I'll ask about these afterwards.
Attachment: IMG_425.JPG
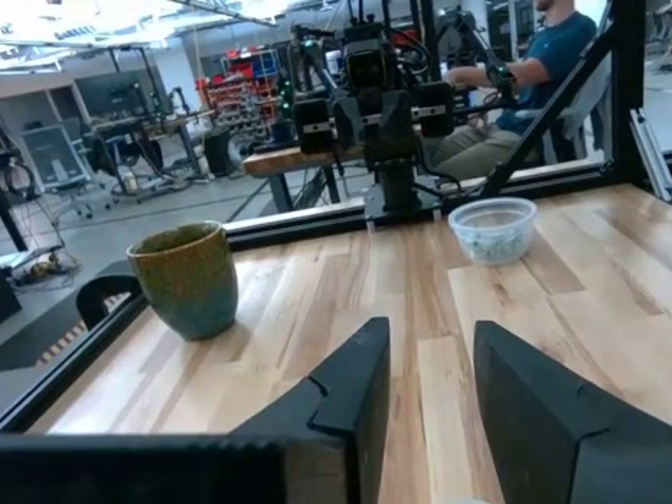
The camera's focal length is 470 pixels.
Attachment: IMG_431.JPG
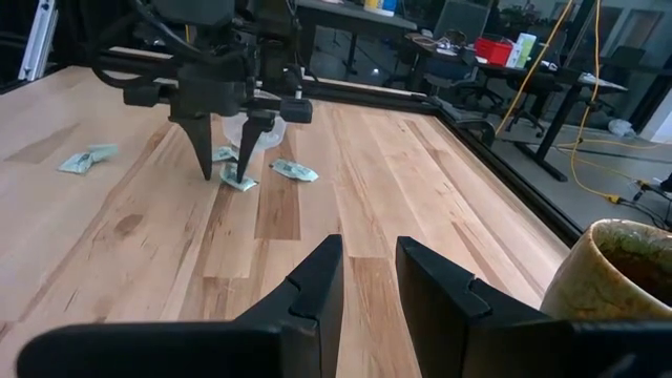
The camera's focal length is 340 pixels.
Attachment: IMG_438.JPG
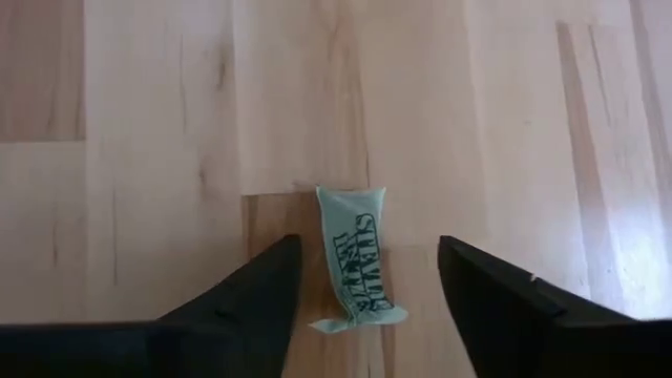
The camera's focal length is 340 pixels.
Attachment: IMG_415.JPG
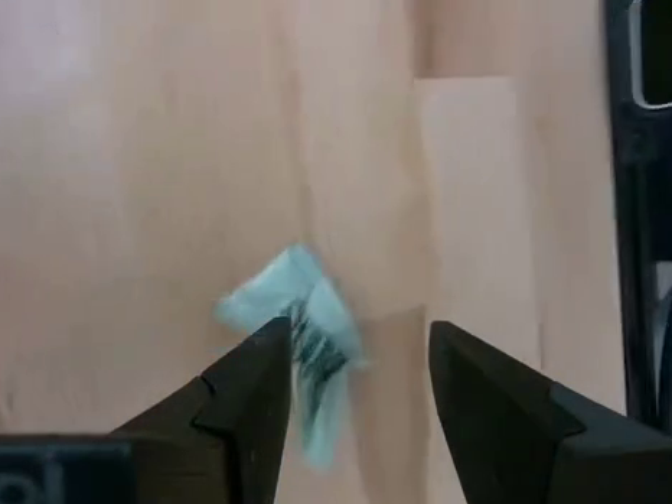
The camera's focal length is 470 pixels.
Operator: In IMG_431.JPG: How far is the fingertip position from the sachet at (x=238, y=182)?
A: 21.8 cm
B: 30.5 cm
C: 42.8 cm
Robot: B
